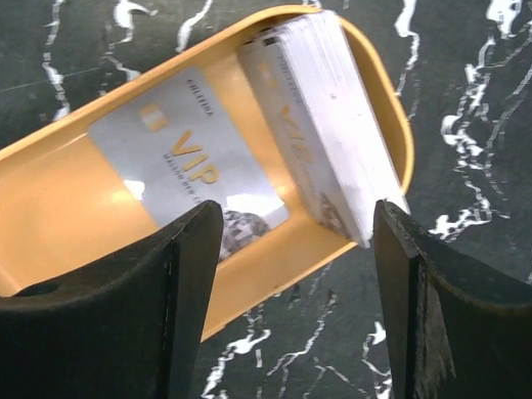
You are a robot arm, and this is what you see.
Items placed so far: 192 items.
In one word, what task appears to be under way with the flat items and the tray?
Packing

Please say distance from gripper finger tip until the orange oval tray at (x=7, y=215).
Around 13.2 cm

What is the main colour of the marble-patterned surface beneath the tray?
Black

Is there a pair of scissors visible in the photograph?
No, there is not.

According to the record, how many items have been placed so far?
A total of 192 items have been placed so far.

